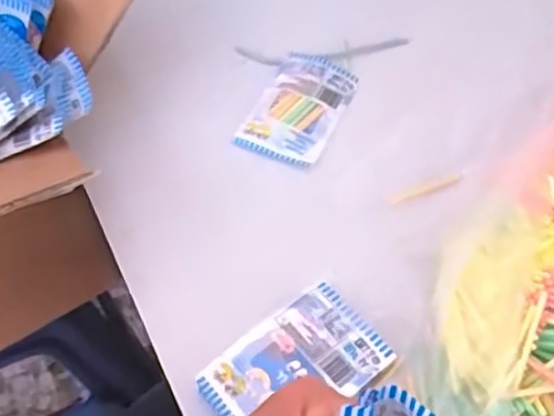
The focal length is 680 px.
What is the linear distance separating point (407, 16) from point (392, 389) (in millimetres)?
1375

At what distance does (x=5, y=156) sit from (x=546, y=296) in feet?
1.230

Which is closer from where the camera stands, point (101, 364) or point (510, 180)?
point (510, 180)

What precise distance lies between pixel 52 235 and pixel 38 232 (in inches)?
0.52

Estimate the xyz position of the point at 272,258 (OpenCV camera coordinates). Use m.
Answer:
(-0.003, 0.036, 0.488)

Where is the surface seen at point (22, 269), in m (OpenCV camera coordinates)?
(-0.215, 0.052, 0.579)

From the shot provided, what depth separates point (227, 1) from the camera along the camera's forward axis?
4.795 ft

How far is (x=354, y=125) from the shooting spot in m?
0.543

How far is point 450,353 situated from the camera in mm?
407

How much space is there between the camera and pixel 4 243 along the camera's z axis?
54.4 centimetres

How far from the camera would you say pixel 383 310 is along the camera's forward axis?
1.448 ft

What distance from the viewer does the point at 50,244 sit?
1.854 ft

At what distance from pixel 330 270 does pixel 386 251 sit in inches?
1.63

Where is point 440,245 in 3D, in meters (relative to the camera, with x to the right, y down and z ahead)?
(0.110, 0.025, 0.462)

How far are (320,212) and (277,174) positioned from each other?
51 millimetres

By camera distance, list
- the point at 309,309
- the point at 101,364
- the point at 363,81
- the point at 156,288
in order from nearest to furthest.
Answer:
1. the point at 309,309
2. the point at 156,288
3. the point at 363,81
4. the point at 101,364

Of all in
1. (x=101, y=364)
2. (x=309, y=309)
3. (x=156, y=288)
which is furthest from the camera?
(x=101, y=364)

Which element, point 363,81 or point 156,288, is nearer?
point 156,288

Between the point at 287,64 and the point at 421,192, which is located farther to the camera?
the point at 287,64

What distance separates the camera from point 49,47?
20.53 inches

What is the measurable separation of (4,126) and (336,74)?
259 millimetres

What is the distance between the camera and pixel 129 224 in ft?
1.690

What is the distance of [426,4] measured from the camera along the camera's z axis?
1.482 meters
